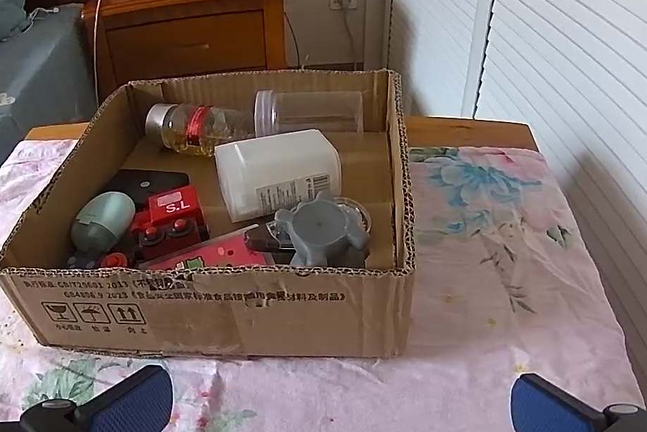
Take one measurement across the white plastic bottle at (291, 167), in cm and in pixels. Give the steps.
Actual span ≈ 8.6 cm
Edge pixels: (220, 186), (339, 156)
Span in pixels = √((339 - 220)² + (186 - 156)²) = 123 px
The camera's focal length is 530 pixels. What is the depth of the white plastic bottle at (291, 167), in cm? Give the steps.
Depth = focal length · actual span / span in pixels = 530 · 8.6 / 123 = 37.1 cm
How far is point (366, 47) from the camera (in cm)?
161.4
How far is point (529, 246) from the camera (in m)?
0.389
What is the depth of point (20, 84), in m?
0.819
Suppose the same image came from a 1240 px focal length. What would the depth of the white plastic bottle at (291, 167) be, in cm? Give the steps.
Depth = focal length · actual span / span in pixels = 1240 · 8.6 / 123 = 86.7 cm
